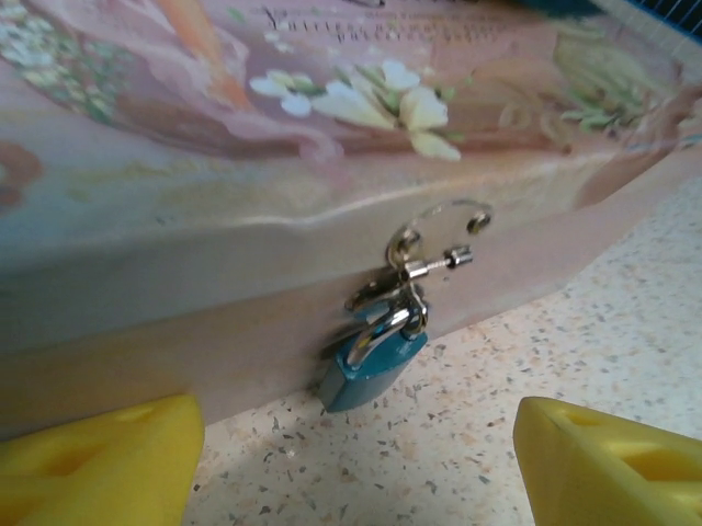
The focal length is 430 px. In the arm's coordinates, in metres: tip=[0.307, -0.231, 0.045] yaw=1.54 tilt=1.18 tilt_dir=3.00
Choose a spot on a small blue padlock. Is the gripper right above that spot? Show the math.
Small blue padlock: pixel (373, 367)
Going straight down, the gripper lands at: (324, 460)
Gap right in the picture ≈ 0.003 m
Gap up in the picture ≈ 0.010 m
Picture right, in the arm's axes = (cos(yaw), sin(yaw)) = (cos(1.54), sin(1.54)) = (0.031, 1.000)
Picture up, in the arm's axes = (-sin(yaw), cos(yaw)) = (-1.000, 0.031)
Move = gap right * picture right + gap up * picture up = 0.003 * (0.031, 1.000) + 0.010 * (-1.000, 0.031) = (-0.010, 0.003) m
Goal = tip + move = (0.307, -0.231) + (-0.010, 0.003) = (0.297, -0.228) m
Length of the move = sqrt((-0.010)^2 + 0.003^2) = 0.010 m
Lined up (within 0.02 m)? 0.010 < 0.02, so yes
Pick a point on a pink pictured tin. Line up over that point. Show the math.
Pink pictured tin: pixel (219, 252)
Going straight down, the gripper lands at: (324, 460)
Gap right in the picture ≈ -0.030 m
Gap up in the picture ≈ 0.002 m
Picture right, in the arm's axes = (cos(yaw), sin(yaw)) = (cos(1.54), sin(1.54)) = (0.031, 1.000)
Picture up, in the arm's axes = (-sin(yaw), cos(yaw)) = (-1.000, 0.031)
Move = gap right * picture right + gap up * picture up = -0.030 * (0.031, 1.000) + 0.002 * (-1.000, 0.031) = (-0.003, -0.030) m
Goal = tip + move = (0.307, -0.231) + (-0.003, -0.030) = (0.304, -0.261) m
Length of the move = sqrt((-0.003)^2 + (-0.030)^2) = 0.030 m
Lined up already (within 0.02 m)? 0.030 >= 0.02, so no
